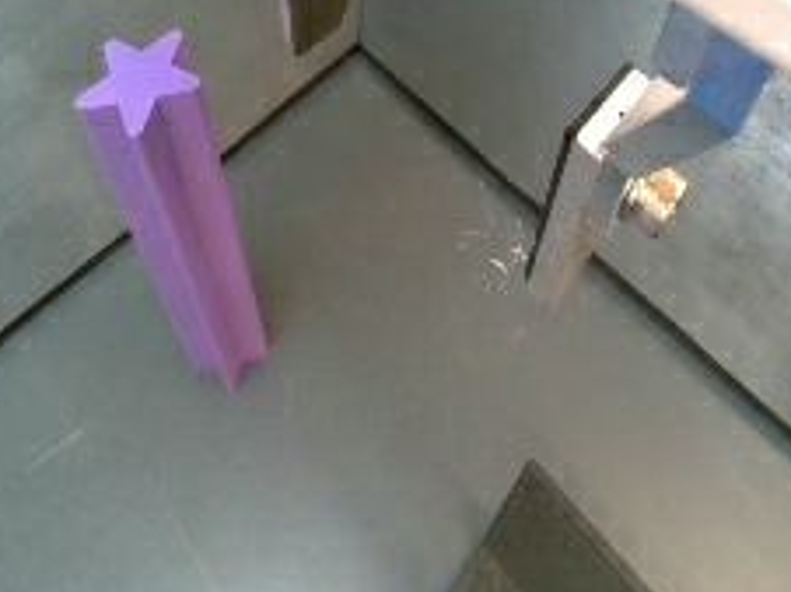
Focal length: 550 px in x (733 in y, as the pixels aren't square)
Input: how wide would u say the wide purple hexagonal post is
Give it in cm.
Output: approximately 4.2 centimetres
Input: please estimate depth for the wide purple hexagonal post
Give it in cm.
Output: approximately 18.9 centimetres
